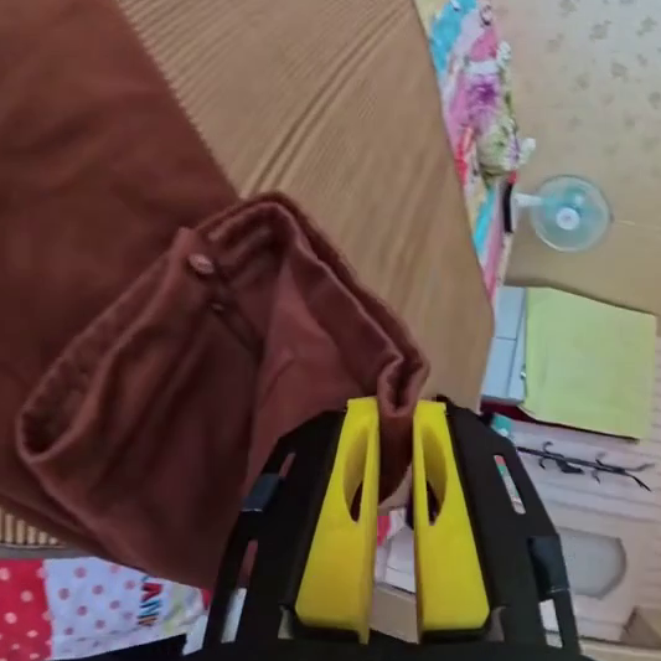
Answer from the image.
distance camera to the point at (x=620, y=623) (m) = 1.208
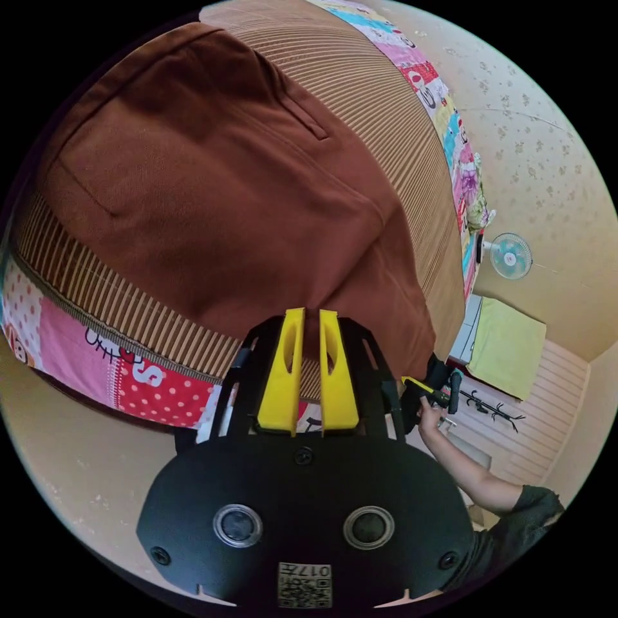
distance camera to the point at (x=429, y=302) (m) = 0.493
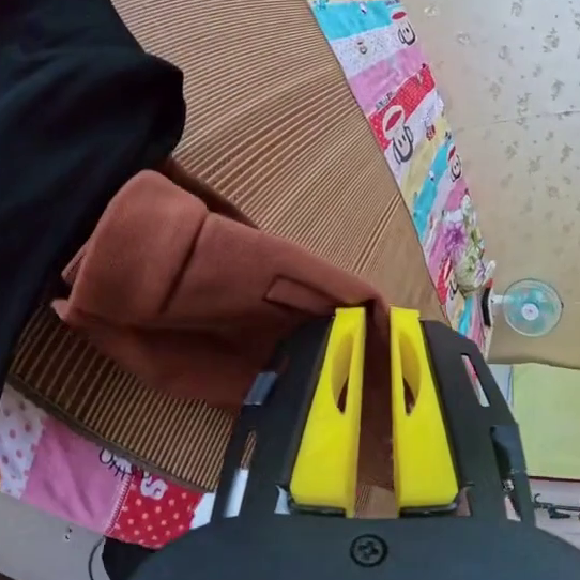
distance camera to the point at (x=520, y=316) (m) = 1.263
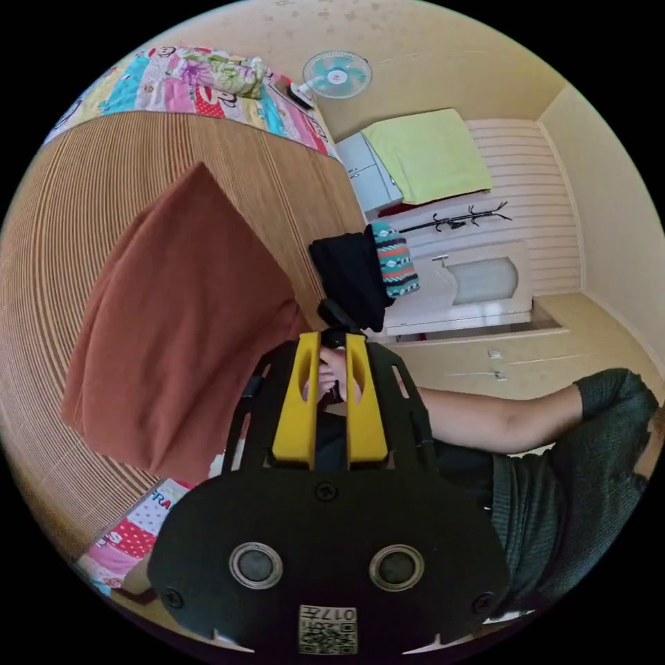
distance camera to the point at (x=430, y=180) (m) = 1.228
